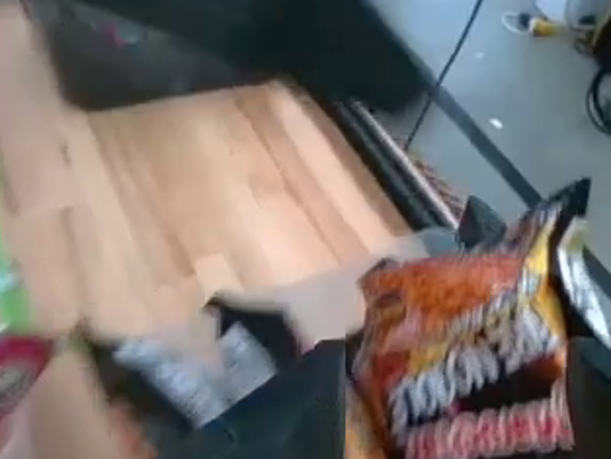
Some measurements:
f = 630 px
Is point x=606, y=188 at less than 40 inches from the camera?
no
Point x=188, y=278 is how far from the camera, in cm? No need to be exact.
41 centimeters
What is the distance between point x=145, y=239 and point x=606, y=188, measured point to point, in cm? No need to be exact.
182 centimeters
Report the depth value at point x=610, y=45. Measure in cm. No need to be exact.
229 centimeters
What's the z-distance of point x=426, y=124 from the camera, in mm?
2023 millimeters
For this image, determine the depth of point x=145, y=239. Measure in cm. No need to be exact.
43 centimeters
